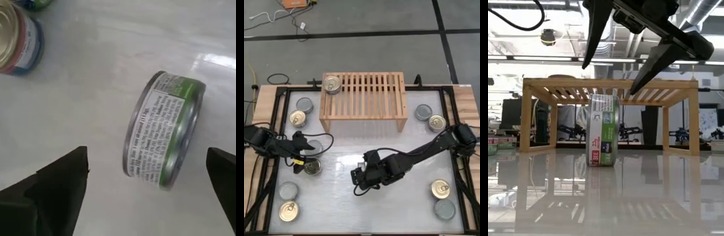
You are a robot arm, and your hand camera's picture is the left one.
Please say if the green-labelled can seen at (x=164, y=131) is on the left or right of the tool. Right, I think.
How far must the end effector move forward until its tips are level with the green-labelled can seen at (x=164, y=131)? About 2.4 cm.
